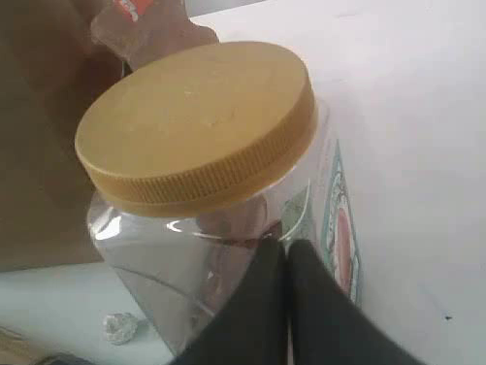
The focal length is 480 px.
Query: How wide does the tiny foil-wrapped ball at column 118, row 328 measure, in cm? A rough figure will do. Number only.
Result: 2
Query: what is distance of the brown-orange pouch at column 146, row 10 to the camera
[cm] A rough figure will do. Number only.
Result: 27
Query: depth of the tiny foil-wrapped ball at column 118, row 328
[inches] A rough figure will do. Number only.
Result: 12
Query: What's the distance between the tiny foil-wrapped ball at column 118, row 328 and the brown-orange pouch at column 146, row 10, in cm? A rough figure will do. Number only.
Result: 20
